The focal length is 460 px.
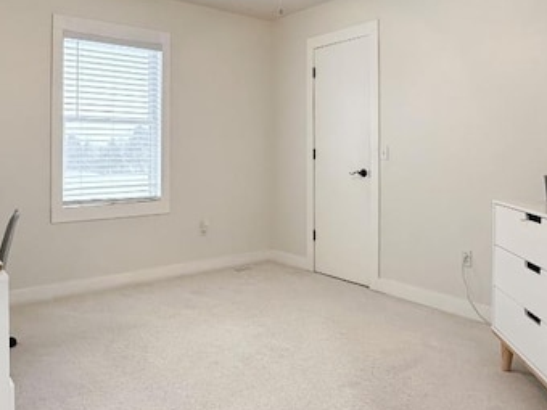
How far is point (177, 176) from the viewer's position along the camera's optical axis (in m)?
4.30

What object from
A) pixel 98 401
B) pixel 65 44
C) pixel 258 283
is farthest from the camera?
pixel 258 283

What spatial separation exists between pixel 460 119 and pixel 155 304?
266 centimetres

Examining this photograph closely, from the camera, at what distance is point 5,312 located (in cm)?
150

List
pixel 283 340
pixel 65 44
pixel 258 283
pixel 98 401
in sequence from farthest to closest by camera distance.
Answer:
pixel 258 283 > pixel 65 44 > pixel 283 340 > pixel 98 401

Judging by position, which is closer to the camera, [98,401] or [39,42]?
[98,401]

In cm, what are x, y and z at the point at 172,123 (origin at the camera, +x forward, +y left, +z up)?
(420, 96, 78)

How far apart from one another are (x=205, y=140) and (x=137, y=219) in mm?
1026

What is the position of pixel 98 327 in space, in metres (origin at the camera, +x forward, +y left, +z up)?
(3.03, 1.17, -0.81)

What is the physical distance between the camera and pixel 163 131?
4.12 metres

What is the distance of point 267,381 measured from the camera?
2415 mm

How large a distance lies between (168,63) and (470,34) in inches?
98.3

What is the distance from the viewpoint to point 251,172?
192 inches

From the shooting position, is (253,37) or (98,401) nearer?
(98,401)

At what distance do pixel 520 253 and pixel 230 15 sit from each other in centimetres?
349

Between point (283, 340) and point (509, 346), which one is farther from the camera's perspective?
point (283, 340)

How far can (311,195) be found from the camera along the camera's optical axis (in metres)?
4.63

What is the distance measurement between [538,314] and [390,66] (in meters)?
2.31

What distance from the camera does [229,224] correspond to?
4.74 m

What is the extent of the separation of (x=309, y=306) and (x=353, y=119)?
1.70 metres

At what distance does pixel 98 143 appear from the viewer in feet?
12.4

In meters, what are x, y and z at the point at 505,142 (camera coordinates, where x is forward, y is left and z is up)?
(3.22, -1.55, 0.44)

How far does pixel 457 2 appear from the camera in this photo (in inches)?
133
